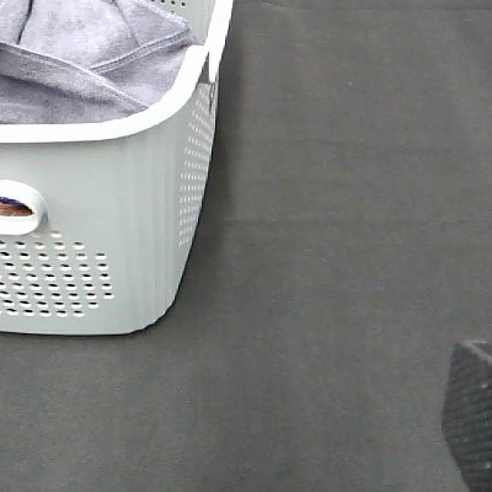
Q1. Horizontal alignment with the grey perforated basket near (58, 258) requires moving which way, left or right? Reply in plain English.
A1. In the photo, the grey perforated basket near (58, 258) is found to the left of the gripper.

Q2. How far should the end effector advance along its axis to be level with the grey perforated basket near (58, 258)? Reply in plain English.
A2. Measured along the approach axis, the fingertips are short of the grey perforated basket near (58, 258) by 201 mm.

